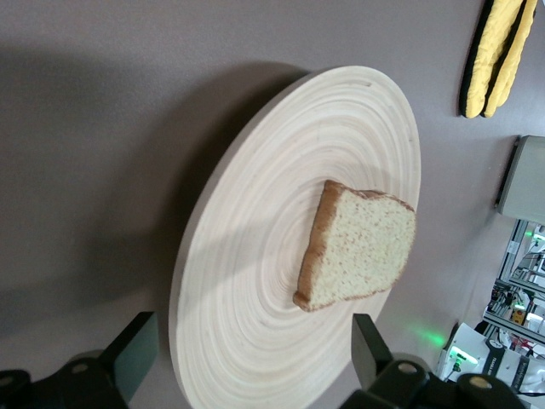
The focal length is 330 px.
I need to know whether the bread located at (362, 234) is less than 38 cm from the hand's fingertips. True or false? true
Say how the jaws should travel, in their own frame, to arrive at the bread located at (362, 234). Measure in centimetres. right: 9.3 cm, up: 2.4 cm and forward: 15.1 cm
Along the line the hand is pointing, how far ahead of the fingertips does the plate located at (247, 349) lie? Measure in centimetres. 9.3 cm
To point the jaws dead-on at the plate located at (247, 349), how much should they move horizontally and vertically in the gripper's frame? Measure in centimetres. left: 1.2 cm and down: 5.9 cm
